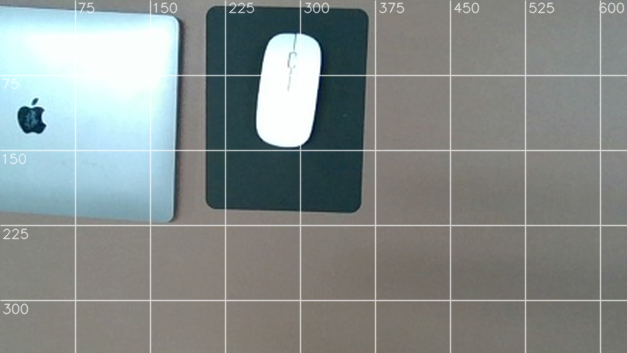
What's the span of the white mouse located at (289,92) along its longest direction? 111mm
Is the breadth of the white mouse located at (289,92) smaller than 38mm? no
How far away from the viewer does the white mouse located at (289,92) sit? 570mm
